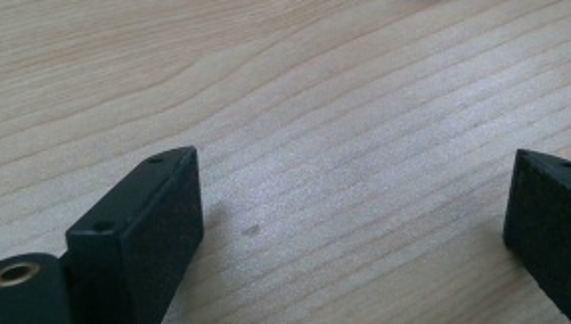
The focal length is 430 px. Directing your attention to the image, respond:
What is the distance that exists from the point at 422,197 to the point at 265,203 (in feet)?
0.126

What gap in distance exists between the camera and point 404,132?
0.375 feet

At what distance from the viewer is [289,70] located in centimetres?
12.8

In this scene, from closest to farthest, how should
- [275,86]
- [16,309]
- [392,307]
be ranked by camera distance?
[16,309] < [392,307] < [275,86]

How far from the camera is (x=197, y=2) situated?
145 millimetres

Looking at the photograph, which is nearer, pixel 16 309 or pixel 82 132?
pixel 16 309

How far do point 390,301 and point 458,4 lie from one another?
10.1 cm

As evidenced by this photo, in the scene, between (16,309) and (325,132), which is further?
(325,132)

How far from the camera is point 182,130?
0.119 metres

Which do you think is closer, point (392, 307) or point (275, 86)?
point (392, 307)

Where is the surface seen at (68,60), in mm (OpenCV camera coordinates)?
(-65, -31, 134)

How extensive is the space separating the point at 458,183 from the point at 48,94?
4.56 inches

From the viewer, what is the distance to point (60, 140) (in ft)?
0.388

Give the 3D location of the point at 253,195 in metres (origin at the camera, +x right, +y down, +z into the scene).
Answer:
(-0.008, 0.008, 0.107)

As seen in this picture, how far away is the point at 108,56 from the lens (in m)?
0.134

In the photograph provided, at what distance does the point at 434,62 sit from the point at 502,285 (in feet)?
0.217

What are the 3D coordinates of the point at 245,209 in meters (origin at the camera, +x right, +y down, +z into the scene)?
(-0.009, 0.011, 0.106)

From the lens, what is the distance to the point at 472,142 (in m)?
0.112

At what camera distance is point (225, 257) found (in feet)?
0.327

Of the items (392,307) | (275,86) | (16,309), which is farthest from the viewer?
(275,86)

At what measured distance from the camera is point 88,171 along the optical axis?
11.3cm
